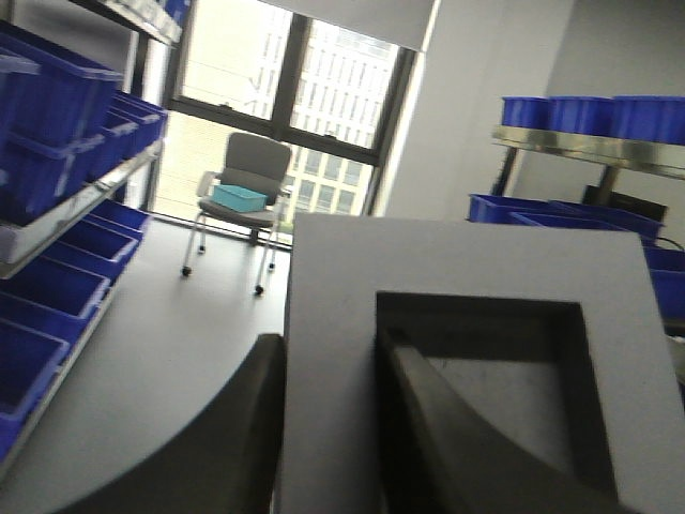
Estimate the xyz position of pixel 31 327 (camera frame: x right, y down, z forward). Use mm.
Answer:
(-845, 264, 1500)

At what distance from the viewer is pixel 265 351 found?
0.107m

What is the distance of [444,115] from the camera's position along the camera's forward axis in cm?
379.5

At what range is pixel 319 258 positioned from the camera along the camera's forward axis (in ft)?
0.421

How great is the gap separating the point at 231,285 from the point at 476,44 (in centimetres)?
235.4

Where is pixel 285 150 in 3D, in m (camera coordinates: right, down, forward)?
(-0.309, -0.562, 3.557)

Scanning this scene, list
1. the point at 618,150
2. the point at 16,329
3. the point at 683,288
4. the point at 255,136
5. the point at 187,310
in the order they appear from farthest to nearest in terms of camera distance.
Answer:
1. the point at 255,136
2. the point at 187,310
3. the point at 618,150
4. the point at 683,288
5. the point at 16,329

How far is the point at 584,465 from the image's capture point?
0.129 metres

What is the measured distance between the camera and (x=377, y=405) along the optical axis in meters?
0.129

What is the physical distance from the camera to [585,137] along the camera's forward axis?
2.077m

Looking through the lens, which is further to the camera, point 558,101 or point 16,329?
point 558,101

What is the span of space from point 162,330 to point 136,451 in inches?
32.85

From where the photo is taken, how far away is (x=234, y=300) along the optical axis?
2.943 m

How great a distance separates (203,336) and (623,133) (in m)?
1.905

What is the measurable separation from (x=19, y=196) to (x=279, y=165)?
8.816 ft

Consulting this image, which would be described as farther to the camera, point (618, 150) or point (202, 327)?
point (202, 327)

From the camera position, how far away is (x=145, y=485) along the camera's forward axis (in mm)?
63

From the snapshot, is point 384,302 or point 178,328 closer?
point 384,302

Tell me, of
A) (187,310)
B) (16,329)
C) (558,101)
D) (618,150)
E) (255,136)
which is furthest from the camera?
(255,136)

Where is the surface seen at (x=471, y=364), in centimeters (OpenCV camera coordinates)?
(3.6, 3.4, 13.6)

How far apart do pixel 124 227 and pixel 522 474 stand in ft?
8.172

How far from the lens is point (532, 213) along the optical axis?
2.469m

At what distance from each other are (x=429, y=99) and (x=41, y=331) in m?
2.983
